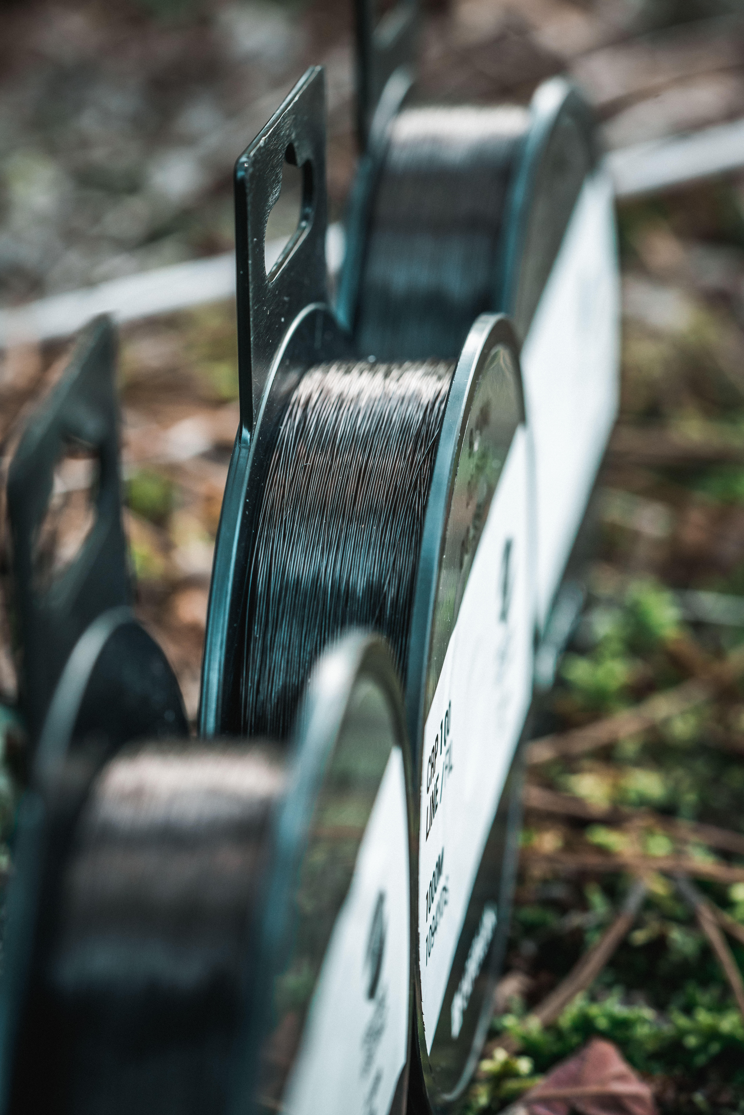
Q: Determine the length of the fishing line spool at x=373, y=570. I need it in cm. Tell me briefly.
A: around 12 cm
